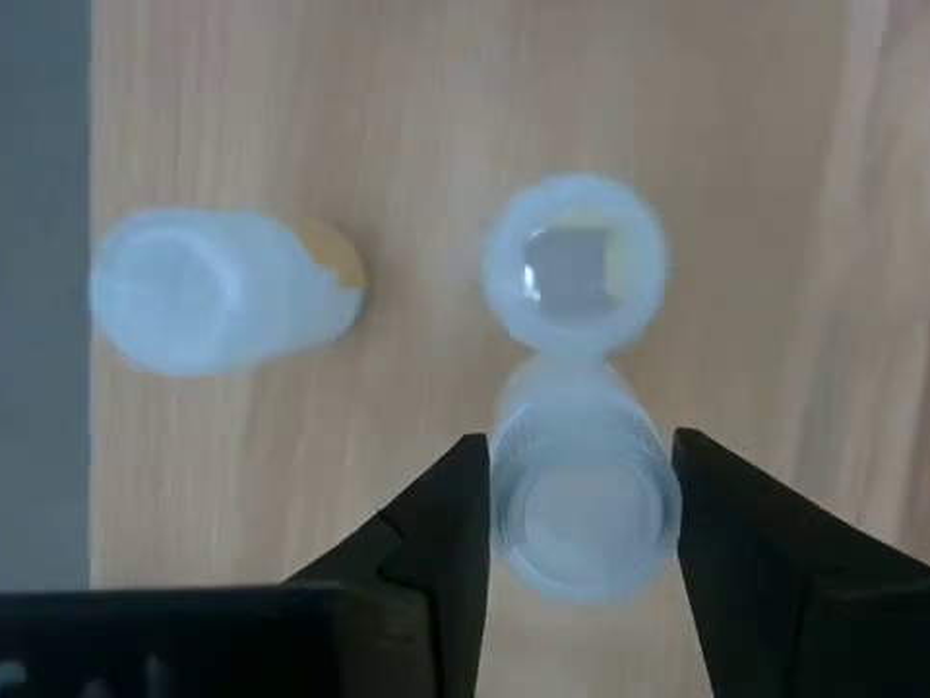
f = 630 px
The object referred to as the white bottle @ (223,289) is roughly 6.2 centimetres long.
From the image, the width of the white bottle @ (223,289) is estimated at 3.1 centimetres.
